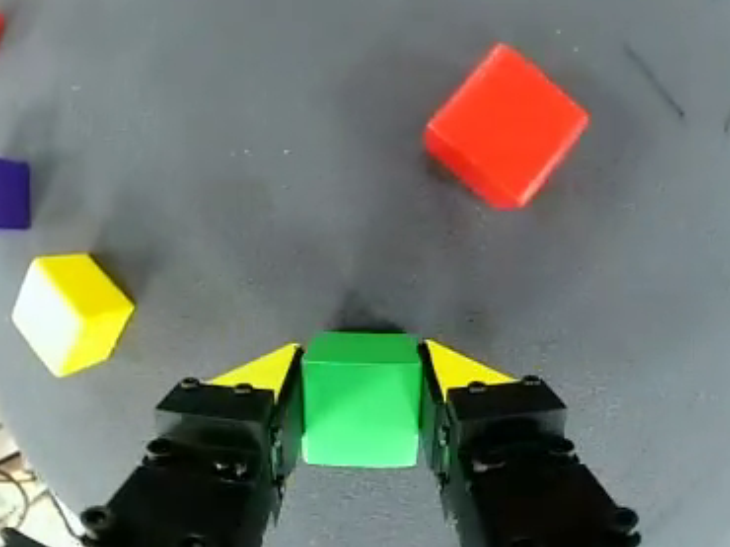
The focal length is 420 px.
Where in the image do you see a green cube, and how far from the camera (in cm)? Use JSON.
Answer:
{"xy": [360, 407], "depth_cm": 10.0}

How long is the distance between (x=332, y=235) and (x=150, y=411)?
10.2 cm

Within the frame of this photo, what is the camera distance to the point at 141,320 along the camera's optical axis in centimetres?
13.8

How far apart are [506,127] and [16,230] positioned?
200 mm

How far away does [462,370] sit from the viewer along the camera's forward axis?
93 millimetres

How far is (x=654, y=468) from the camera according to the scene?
12.8 cm

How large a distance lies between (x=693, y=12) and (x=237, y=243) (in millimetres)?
198

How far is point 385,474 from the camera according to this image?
0.137 metres

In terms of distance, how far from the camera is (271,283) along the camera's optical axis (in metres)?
0.131

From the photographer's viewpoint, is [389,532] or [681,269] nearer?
[681,269]

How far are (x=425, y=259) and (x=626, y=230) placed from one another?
6.9cm

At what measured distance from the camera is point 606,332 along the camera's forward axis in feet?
0.405

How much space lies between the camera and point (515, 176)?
9.1 cm

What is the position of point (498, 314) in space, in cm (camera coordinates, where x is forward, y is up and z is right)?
(12.6, -1.4, 4.1)

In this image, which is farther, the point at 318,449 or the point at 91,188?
the point at 91,188

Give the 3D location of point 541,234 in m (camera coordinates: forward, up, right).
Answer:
(0.122, 0.011, 0.055)

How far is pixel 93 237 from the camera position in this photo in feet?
0.448

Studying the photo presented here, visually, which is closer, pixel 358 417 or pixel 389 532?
pixel 358 417
